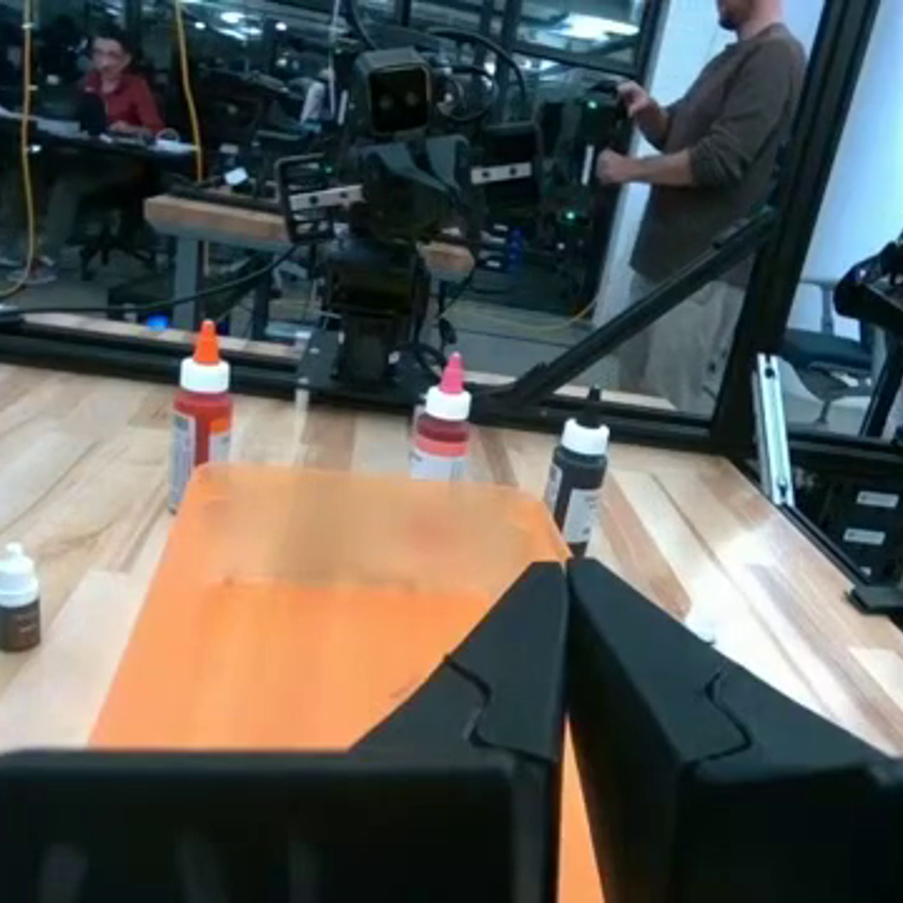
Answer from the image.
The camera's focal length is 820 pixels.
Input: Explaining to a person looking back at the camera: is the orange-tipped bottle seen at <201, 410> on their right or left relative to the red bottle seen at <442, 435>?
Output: right
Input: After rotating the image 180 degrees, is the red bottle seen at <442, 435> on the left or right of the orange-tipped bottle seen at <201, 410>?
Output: left
